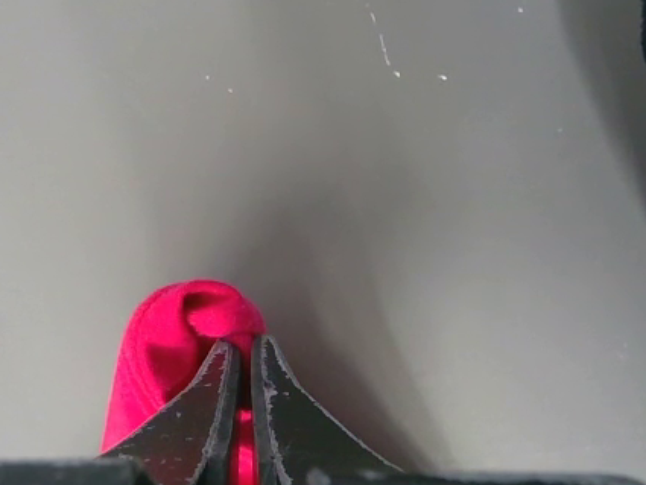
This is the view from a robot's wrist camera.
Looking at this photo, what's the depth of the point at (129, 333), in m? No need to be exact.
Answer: It's about 0.15 m away.
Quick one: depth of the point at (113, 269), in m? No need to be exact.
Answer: Roughly 0.21 m from the viewpoint.
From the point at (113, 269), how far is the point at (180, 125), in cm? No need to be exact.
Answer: I'd say 6 cm.
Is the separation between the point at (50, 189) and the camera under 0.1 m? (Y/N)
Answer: N
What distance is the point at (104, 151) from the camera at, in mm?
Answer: I'd say 197 mm.
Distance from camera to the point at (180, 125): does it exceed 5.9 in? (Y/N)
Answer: Y
